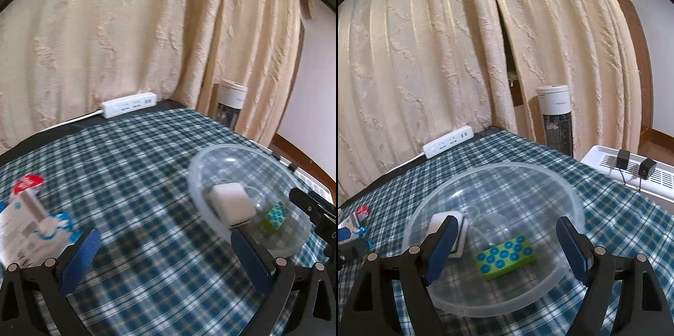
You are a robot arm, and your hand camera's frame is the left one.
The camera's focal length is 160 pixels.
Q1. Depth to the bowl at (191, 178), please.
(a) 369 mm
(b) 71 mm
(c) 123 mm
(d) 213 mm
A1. d

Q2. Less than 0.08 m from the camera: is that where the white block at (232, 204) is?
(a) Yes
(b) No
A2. b

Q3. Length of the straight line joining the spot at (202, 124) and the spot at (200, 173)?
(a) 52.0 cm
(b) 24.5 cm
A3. b

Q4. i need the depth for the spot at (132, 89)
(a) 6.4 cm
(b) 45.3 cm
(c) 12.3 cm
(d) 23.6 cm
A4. b

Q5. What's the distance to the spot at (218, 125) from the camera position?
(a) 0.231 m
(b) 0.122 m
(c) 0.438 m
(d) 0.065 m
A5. c

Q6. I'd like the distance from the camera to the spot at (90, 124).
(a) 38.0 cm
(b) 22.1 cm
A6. a

